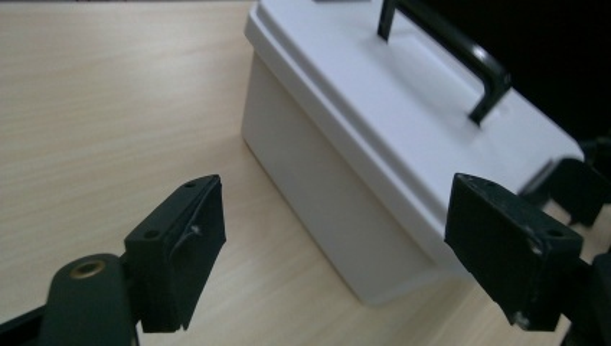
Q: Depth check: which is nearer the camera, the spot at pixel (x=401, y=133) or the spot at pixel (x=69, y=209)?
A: spot at pixel (x=401, y=133)
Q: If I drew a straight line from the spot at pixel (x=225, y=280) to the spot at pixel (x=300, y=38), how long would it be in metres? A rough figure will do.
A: 0.19
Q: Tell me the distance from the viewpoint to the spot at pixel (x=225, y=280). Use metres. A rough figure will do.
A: 0.24
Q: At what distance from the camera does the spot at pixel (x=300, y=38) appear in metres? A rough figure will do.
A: 0.21
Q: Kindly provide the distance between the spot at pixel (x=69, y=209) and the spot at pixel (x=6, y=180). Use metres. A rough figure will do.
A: 0.05
